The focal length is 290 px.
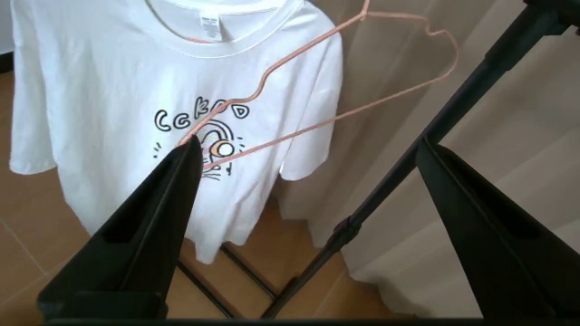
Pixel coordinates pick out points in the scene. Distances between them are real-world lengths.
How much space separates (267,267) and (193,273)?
0.972ft

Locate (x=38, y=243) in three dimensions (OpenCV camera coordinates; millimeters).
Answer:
(-934, 300, 1075)

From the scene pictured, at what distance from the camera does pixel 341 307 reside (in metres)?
1.19

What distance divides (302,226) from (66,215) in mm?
982

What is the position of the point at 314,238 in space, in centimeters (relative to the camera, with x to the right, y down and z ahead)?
(12.6, 34.7, 134.2)

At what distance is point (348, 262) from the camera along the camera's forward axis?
1285 mm

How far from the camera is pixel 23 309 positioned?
95.1 centimetres

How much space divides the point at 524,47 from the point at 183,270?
3.835 feet

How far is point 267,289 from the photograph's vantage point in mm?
1139

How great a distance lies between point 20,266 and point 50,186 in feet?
1.08

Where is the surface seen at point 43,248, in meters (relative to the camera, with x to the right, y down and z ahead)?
(-0.908, 0.319, 1.068)

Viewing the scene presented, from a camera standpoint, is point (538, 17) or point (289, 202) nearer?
point (538, 17)

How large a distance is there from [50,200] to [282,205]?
3.200ft

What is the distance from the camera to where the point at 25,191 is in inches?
46.22

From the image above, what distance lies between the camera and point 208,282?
1.11 metres

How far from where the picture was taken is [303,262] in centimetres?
126.0

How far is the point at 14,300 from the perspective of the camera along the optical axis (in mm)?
962

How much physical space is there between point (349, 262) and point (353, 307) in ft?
0.59

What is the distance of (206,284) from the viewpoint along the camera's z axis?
1.10 m
